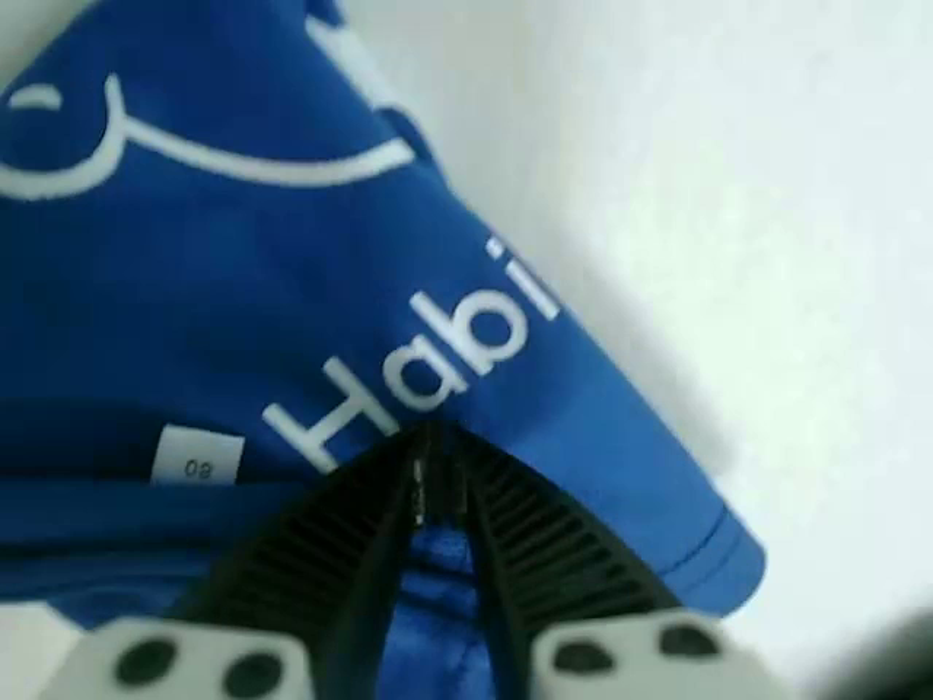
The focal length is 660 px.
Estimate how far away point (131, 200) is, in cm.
11.1
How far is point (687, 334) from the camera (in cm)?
13.9
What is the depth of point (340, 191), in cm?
11.4
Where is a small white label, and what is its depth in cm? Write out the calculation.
Location: (198, 458)
Endpoints: (156, 452), (238, 465)
Span in pixels = sqrt((238 - 156)**2 + (465 - 452)**2) = 83 px
Real span ~ 1.6 cm
Distance = focal length * real span / span in pixels = 660 * 1.6 / 83 = 12.7 cm
